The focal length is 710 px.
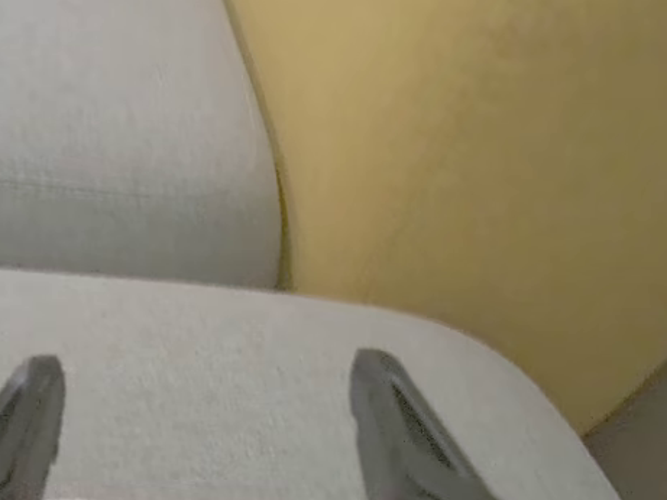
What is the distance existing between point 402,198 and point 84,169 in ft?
0.636

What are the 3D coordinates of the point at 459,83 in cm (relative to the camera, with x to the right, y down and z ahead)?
(6.4, -8.7, 40.4)

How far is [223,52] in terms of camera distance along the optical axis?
1.814 ft

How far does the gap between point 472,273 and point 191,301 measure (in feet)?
0.712

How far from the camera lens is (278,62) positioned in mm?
560

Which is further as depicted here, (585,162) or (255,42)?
(255,42)

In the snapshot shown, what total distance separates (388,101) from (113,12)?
8.94 inches

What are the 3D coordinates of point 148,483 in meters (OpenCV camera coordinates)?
(-0.062, 0.079, 0.229)

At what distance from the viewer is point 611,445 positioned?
2.144ft

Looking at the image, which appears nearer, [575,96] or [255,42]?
[575,96]

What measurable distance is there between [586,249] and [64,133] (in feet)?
1.077

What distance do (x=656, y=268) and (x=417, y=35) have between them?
0.231 m

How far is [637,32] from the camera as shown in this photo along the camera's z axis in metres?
0.378

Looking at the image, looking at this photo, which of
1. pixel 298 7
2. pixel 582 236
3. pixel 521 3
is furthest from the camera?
pixel 298 7

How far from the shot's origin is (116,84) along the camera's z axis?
46.1 cm

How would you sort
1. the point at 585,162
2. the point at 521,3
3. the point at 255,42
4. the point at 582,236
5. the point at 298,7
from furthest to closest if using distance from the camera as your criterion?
the point at 255,42, the point at 298,7, the point at 582,236, the point at 585,162, the point at 521,3

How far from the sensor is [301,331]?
1.079 feet

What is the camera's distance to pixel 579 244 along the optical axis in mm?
471

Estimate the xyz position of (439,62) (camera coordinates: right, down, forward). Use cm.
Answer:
(5.4, -9.9, 40.7)

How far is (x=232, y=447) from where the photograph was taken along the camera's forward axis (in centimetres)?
25.7

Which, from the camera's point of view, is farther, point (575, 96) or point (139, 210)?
point (139, 210)

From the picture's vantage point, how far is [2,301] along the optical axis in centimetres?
27.1
